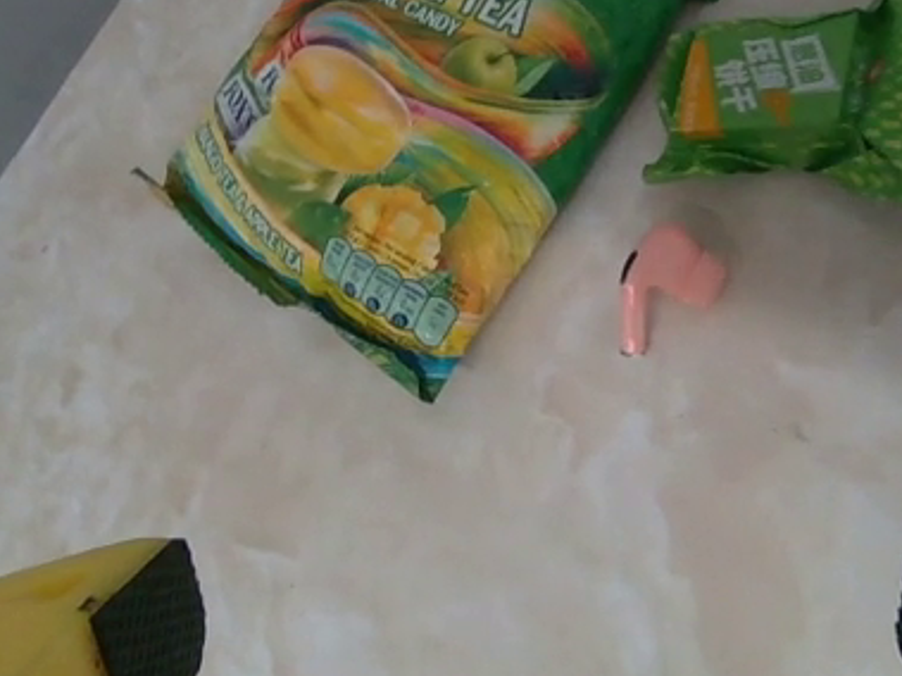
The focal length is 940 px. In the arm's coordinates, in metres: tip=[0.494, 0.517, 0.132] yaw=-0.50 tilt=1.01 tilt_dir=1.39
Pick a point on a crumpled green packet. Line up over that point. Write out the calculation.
Crumpled green packet: at (834, 79)
Spot straight below the gripper: (803, 648)
Error right in the picture ≈ 0.026 m
Error up in the picture ≈ 0.113 m
Picture right, in the arm's axes = (cos(yaw), sin(yaw)) = (cos(-0.50), sin(-0.50)) = (0.878, -0.479)
Picture up, in the arm's axes = (-sin(yaw), cos(yaw)) = (0.479, 0.878)
Move = error right × picture right + error up × picture up = 0.026 × (0.878, -0.479) + 0.113 × (0.479, 0.878) = (0.077, 0.087) m
Goal = tip + move = (0.494, 0.517) + (0.077, 0.087) = (0.571, 0.604) m
Distance to move = √(0.077² + 0.087²) = 0.116 m
Already lined up (within 0.02 m)? 0.116 ≥ 0.02, so no
